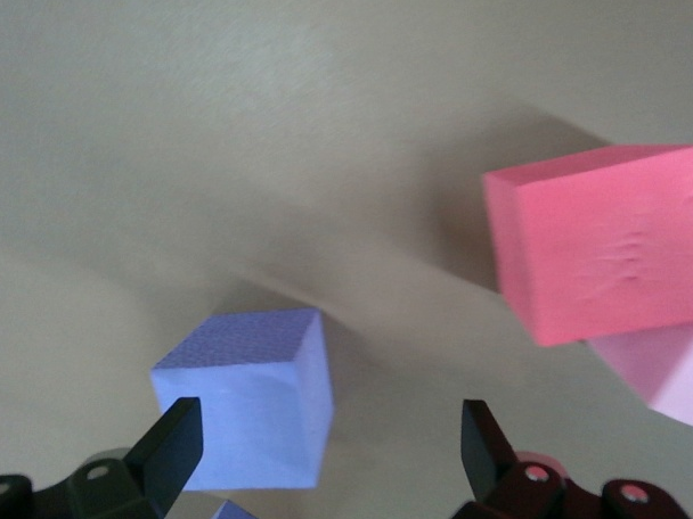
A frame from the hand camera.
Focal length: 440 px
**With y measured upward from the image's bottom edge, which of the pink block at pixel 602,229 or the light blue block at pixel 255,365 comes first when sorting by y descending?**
the pink block

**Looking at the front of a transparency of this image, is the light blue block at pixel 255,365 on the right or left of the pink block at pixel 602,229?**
left

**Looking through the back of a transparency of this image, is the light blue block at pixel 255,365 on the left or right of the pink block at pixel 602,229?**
right

